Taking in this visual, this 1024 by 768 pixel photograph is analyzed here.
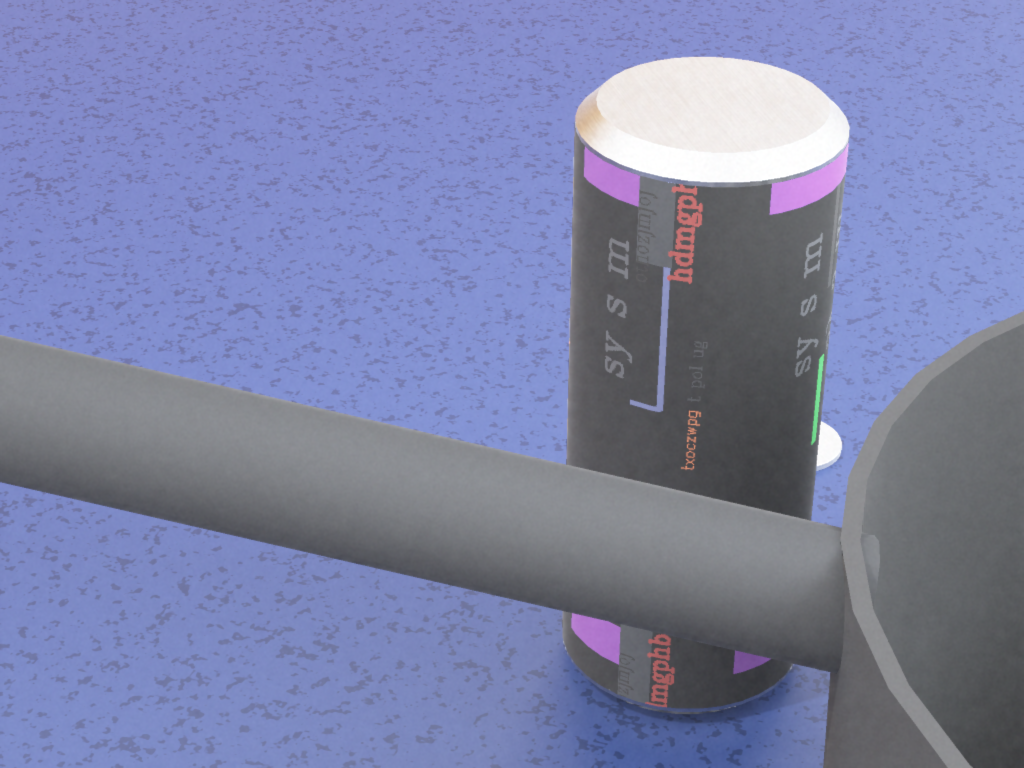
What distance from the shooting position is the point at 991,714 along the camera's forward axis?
427 mm

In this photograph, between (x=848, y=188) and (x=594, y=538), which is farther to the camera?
(x=848, y=188)

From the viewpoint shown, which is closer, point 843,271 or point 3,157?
point 843,271

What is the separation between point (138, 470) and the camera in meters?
0.32

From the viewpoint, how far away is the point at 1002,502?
397 millimetres

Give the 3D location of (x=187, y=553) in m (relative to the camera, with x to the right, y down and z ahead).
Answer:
(-0.078, 0.041, 0.512)

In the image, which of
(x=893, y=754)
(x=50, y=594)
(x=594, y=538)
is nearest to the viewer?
(x=893, y=754)

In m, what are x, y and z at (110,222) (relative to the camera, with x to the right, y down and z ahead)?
(-0.124, -0.050, 0.658)

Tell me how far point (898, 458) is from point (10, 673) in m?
0.22

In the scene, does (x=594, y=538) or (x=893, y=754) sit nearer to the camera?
(x=893, y=754)

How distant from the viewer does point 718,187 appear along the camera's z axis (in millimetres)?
392

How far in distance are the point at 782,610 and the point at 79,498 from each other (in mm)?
108

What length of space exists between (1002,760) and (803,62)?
0.38 meters

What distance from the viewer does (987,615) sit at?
16.16 inches

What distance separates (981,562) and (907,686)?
4.49 inches

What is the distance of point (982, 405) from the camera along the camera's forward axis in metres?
0.38

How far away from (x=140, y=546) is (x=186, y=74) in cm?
28.4

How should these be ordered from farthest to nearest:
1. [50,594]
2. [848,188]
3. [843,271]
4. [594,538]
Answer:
[848,188]
[843,271]
[50,594]
[594,538]

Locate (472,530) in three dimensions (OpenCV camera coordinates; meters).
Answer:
(-0.006, 0.022, 0.316)

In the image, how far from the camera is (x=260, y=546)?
0.51m

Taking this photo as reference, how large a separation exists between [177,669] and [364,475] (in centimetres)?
17.3

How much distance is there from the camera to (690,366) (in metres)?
0.41

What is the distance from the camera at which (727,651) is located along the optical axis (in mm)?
450
